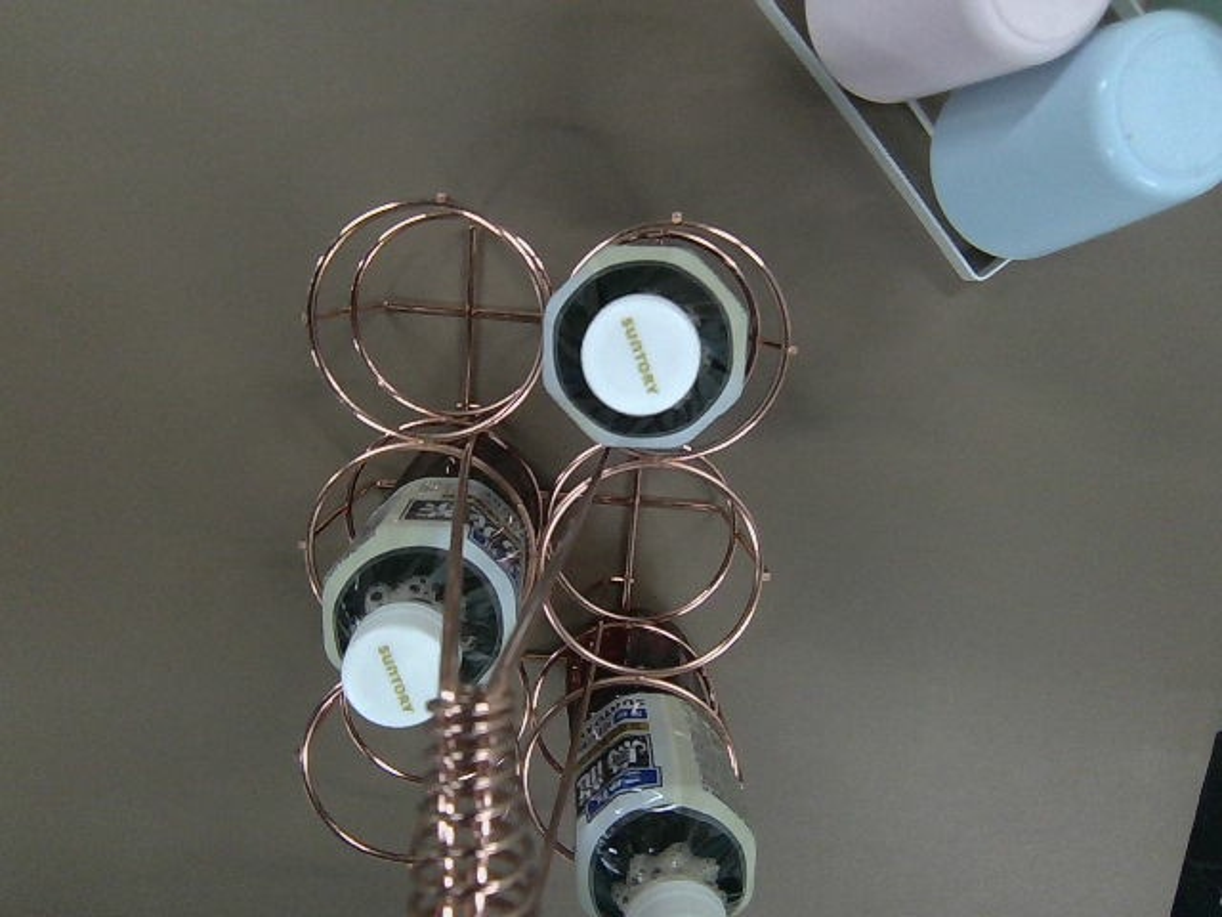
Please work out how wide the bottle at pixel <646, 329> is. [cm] Around 6.6 centimeters.
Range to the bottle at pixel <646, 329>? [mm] Around 278 millimeters.
